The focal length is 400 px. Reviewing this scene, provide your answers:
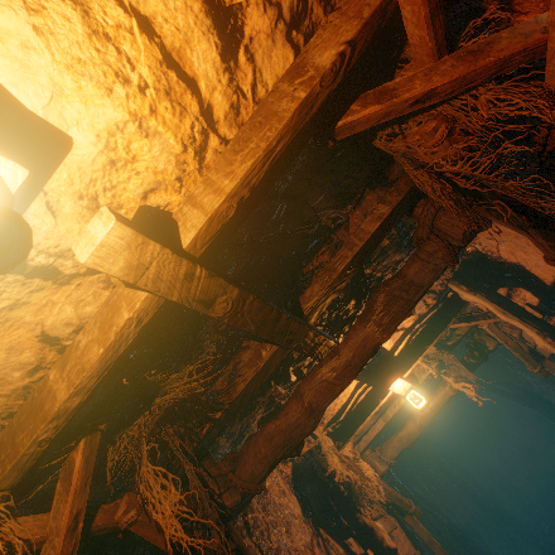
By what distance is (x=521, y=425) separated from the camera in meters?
20.6

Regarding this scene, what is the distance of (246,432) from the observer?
18.6 ft

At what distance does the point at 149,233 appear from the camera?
2132mm

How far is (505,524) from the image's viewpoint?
15.8m

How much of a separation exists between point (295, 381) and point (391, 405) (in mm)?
4949

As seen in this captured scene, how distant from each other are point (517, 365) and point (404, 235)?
1060 cm

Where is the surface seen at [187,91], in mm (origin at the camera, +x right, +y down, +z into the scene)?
(-499, -1027, 2101)

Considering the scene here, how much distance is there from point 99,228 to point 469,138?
2.57 metres

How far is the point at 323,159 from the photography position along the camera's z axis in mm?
3394

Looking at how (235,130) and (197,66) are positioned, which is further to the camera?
(235,130)

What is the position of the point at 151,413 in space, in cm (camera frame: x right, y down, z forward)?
(-111, 117, 351)

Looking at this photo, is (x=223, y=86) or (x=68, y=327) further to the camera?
(x=68, y=327)

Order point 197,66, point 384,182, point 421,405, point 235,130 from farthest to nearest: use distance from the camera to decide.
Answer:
point 421,405, point 384,182, point 235,130, point 197,66

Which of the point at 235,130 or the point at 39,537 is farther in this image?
the point at 39,537

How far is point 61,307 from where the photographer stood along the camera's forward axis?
2.52 meters

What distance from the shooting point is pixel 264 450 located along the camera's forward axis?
435 centimetres

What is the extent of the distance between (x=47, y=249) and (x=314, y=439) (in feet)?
21.2

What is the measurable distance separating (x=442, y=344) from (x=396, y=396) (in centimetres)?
161

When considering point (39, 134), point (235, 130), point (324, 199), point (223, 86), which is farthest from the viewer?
point (324, 199)

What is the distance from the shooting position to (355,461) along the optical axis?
738cm

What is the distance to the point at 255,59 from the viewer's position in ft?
7.67

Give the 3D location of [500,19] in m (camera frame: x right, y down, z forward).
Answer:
(1.38, -1.63, 2.61)

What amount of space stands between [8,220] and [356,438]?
31.1 feet
